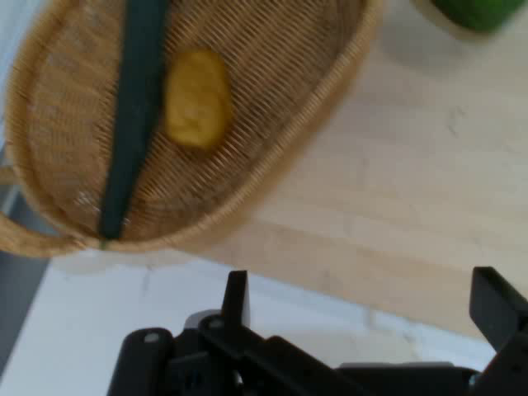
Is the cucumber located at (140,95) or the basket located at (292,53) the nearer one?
The cucumber.

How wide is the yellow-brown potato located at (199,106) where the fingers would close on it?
Roughly 5.2 centimetres.

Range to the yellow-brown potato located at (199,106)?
Roughly 39.8 centimetres.

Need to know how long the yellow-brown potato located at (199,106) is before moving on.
Roughly 8.3 centimetres.

